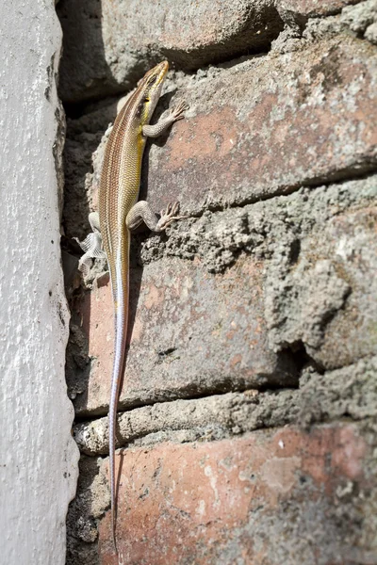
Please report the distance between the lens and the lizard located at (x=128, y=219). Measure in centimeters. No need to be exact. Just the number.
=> 44
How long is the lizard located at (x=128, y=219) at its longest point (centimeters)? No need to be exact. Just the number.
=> 20
